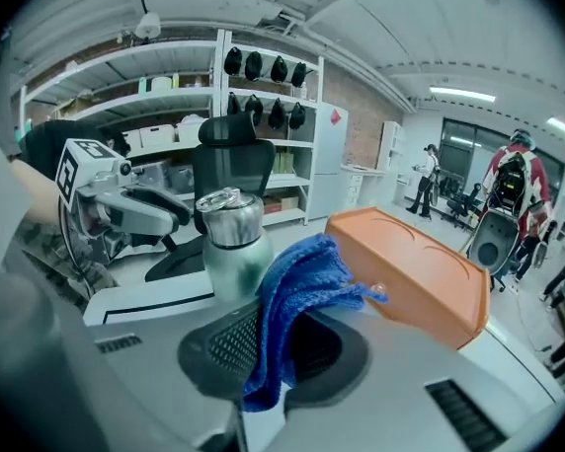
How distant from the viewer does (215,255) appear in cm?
12.8

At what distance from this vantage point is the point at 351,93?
2059 millimetres

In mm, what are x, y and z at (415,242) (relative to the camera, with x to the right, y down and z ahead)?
(209, 26, 189)

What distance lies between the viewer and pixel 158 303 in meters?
0.16

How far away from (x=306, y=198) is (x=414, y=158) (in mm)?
3798

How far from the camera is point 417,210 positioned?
2.81m

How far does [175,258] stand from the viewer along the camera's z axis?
643 mm

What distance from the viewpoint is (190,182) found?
3.667 ft

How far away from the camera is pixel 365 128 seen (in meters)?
2.57

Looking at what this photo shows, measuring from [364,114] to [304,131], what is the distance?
2.02 m

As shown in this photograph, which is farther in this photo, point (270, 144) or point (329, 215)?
point (329, 215)

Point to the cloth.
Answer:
(288, 308)

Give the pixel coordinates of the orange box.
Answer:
(421, 269)

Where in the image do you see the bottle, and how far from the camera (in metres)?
(232,244), 0.124 metres

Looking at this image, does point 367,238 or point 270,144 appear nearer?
point 367,238

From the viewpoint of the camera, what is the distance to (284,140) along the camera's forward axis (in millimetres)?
1323

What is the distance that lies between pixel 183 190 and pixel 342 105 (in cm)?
283.8

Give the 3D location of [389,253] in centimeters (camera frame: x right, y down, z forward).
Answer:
(14.0, 3.6, 17.0)

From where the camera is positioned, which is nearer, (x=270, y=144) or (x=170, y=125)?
(x=270, y=144)

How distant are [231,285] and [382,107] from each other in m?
4.36
